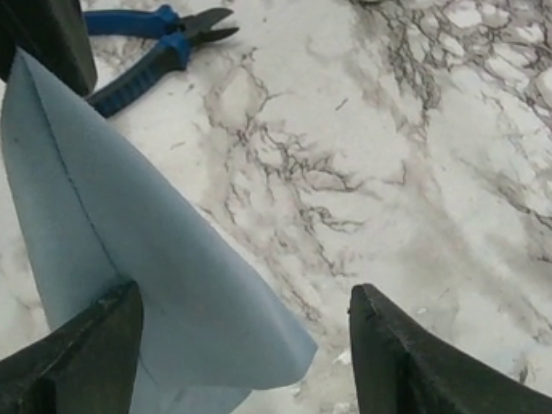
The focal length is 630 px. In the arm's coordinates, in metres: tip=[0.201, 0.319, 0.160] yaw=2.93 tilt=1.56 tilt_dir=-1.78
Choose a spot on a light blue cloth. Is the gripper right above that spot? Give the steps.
Light blue cloth: at (103, 217)
Going straight down, the gripper lands at: (245, 313)
Error right in the picture: about -0.023 m
Error up in the picture: about 0.000 m
Picture right, in the arm's axes = (cos(yaw), sin(yaw)) = (cos(2.93), sin(2.93)) = (-0.978, 0.210)
Picture up, in the arm's axes = (-sin(yaw), cos(yaw)) = (-0.210, -0.978)
Move = error right * picture right + error up * picture up = -0.023 * (-0.978, 0.210) + 0.000 * (-0.210, -0.978) = (0.022, -0.005) m
Goal = tip + move = (0.201, 0.319) + (0.022, -0.005) = (0.223, 0.314) m
Distance to move = sqrt(0.022^2 + (-0.005)^2) = 0.023 m
Lined up (within 0.02 m)? 0.023 >= 0.02, so no
